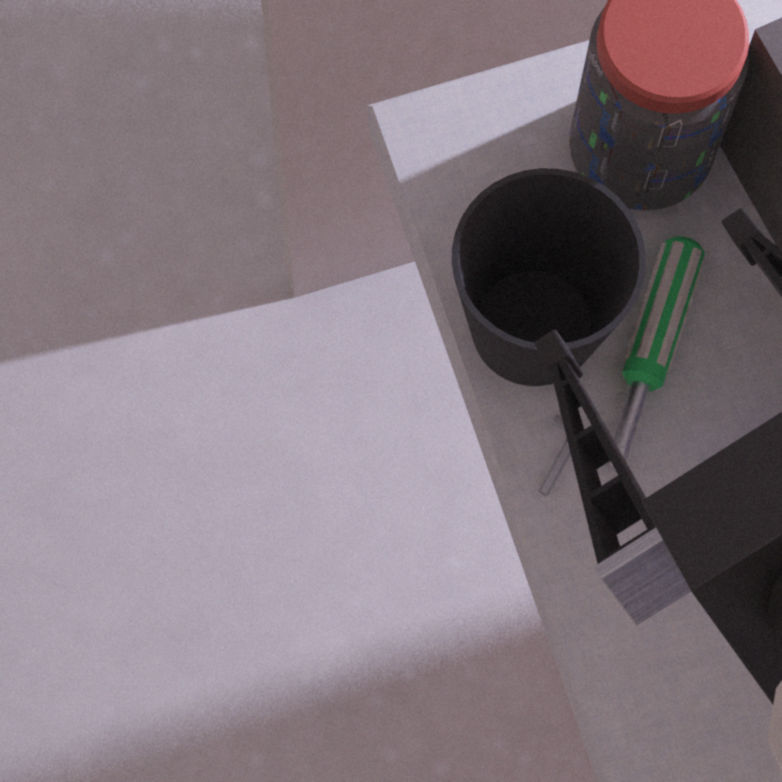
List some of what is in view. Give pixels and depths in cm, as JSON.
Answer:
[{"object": "jar", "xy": [658, 96], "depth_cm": 98.9}, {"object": "hex key", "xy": [557, 463], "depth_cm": 106.4}]

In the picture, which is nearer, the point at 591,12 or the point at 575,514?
the point at 575,514

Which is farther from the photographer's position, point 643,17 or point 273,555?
point 273,555

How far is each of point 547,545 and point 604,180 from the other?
0.591 ft

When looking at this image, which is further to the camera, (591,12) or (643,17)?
(591,12)

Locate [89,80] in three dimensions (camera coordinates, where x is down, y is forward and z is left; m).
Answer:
(-0.264, 1.904, 0.257)

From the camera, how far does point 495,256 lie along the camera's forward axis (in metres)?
1.066

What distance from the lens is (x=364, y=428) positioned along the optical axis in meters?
1.814

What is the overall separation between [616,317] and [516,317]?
103 millimetres

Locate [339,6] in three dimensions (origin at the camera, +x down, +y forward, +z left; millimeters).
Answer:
(-238, 1380, 32)

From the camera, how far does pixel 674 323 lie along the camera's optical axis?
1.070 metres

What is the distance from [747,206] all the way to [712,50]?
5.28 inches

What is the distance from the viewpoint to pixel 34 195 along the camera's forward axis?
187.2 cm

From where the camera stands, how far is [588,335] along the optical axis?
1.085 metres

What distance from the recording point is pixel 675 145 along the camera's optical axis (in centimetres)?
102.8

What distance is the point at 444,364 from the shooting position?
6.009ft

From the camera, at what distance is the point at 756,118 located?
1.054 m

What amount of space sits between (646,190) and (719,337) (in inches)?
3.17
